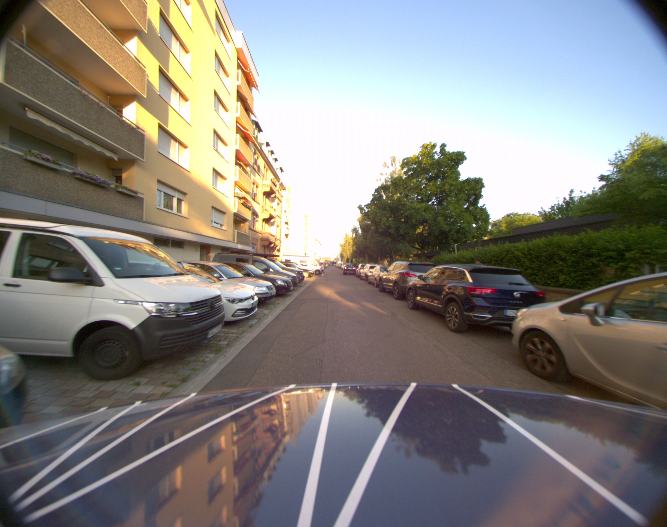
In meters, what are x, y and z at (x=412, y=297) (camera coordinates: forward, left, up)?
(7.64, -2.53, -1.01)

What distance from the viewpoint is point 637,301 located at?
2.29 m

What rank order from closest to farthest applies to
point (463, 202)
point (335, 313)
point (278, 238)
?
point (335, 313) → point (463, 202) → point (278, 238)

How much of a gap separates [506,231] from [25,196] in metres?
87.7

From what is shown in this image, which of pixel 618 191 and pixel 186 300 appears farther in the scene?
pixel 618 191

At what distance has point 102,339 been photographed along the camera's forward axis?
10.4 ft

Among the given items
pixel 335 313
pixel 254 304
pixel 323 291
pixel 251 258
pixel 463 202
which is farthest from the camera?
pixel 463 202

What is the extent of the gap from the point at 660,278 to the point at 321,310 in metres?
9.19

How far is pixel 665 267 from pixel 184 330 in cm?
1083

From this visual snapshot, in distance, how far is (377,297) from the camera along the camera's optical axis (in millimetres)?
11574

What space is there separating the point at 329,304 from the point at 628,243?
9.04 meters

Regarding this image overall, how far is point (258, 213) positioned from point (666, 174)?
28.0 m

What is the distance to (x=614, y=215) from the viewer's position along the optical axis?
9.07 m

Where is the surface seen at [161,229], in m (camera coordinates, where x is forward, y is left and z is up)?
(10.85, 8.04, 1.70)

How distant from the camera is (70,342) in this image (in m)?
2.83

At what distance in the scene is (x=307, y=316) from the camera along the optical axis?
7454 millimetres

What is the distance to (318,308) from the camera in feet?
28.4

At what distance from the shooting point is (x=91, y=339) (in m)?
3.05

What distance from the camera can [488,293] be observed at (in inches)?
182

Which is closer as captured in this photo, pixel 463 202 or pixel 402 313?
pixel 402 313

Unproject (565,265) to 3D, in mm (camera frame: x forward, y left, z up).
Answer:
(8089, -7982, 36)

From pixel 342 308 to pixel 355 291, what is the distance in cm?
500

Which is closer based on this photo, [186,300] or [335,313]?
[186,300]
